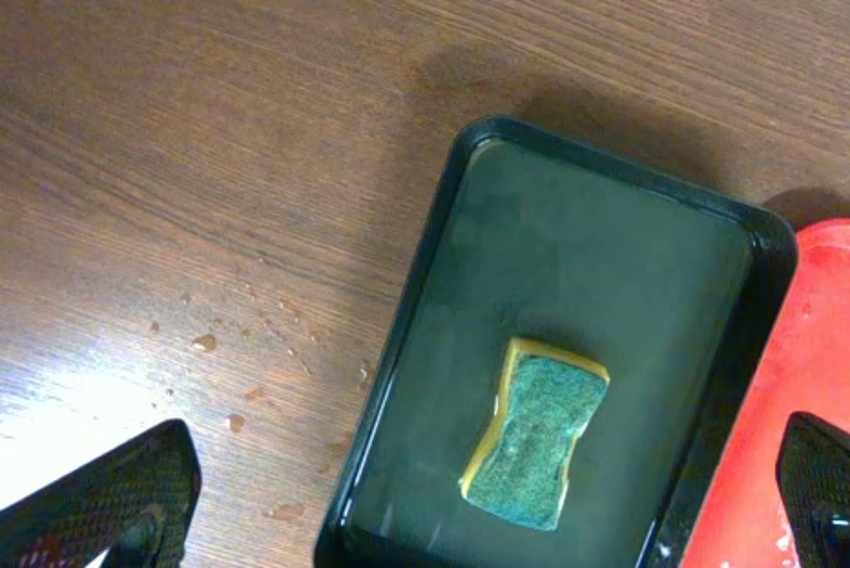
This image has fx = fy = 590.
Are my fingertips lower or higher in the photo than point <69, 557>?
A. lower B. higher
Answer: B
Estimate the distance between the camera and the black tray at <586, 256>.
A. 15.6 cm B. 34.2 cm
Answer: B
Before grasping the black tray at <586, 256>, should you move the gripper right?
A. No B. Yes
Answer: B
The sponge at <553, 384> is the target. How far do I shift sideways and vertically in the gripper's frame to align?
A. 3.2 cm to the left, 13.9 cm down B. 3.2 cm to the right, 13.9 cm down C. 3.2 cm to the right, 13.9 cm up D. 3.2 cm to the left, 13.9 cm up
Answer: B
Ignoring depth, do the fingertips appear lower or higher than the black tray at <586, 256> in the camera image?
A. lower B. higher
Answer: A
